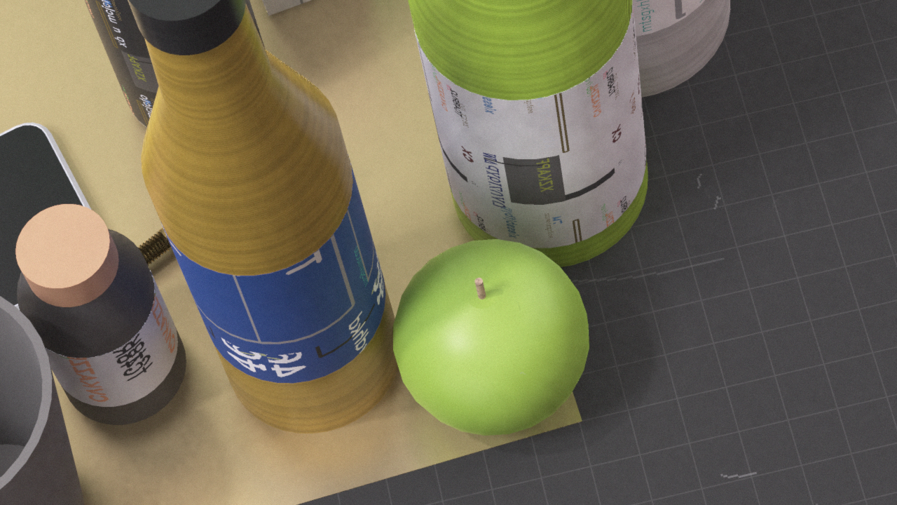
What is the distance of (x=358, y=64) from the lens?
0.95 metres

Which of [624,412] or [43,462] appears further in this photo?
[624,412]

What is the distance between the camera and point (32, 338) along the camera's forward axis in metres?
0.81

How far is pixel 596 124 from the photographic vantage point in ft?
2.74

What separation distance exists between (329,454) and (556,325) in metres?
0.10

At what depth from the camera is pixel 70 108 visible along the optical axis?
3.149 ft

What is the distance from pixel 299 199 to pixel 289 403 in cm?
12.2

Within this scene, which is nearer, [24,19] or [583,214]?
[583,214]

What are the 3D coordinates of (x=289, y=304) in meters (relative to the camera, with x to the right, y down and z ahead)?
(-0.048, 0.016, 0.806)

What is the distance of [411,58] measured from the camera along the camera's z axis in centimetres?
95.4

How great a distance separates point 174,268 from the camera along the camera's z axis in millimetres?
924

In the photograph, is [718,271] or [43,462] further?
[718,271]

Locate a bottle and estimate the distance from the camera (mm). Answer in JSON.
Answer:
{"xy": [264, 219], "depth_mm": 763}

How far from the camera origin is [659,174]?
3.020 ft

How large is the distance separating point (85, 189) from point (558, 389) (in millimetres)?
201

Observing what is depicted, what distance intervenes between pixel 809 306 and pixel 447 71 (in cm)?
16.2

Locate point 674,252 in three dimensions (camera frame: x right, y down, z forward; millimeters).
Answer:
(77, 0, 905)

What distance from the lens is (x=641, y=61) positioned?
0.92 m
